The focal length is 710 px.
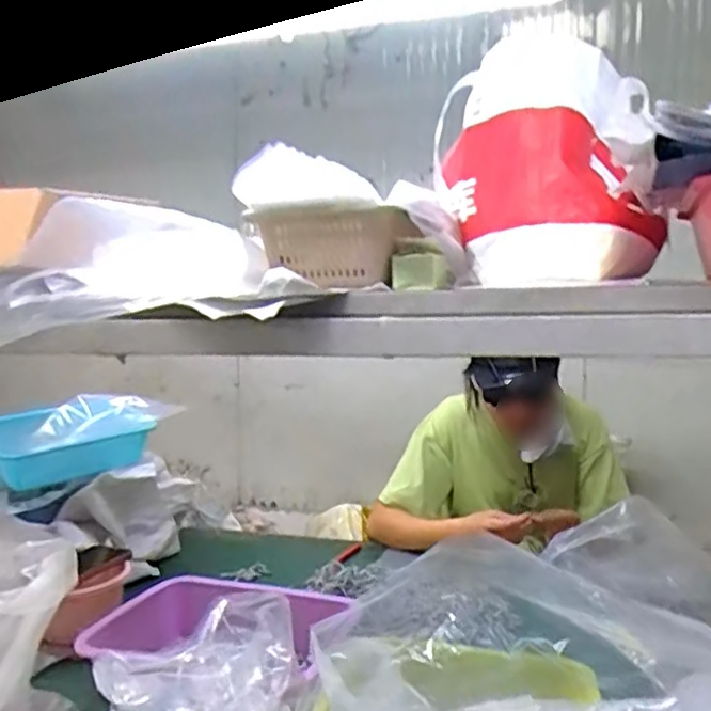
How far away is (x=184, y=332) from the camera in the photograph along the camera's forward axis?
57.9cm

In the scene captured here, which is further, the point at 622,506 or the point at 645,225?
the point at 622,506

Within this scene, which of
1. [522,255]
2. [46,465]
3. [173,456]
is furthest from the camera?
[173,456]

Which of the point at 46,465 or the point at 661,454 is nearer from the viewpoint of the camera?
the point at 46,465

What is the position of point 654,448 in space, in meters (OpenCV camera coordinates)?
(0.777, 0.242, 1.830)

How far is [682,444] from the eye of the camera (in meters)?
1.803

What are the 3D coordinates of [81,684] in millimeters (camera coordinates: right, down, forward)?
(-340, 409, 876)

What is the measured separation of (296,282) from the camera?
524 millimetres

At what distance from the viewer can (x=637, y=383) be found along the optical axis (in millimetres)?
1727

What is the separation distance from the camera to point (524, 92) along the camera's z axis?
705mm

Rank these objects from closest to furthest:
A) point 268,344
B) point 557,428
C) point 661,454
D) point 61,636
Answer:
point 268,344 → point 61,636 → point 557,428 → point 661,454

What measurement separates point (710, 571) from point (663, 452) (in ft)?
2.899

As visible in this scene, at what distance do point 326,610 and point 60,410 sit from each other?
24.49 inches

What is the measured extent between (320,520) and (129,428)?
99.0 cm

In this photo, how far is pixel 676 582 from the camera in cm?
100.2

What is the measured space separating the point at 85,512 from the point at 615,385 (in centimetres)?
125.8

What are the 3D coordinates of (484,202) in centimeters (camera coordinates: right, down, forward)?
(12.2, -14.5, 66.6)

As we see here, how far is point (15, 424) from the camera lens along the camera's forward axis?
1163mm

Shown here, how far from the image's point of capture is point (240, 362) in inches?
81.37

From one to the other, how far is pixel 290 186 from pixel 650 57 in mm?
1527

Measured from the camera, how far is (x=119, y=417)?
123.4cm

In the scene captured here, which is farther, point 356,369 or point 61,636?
point 356,369

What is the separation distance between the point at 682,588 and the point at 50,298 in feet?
2.977
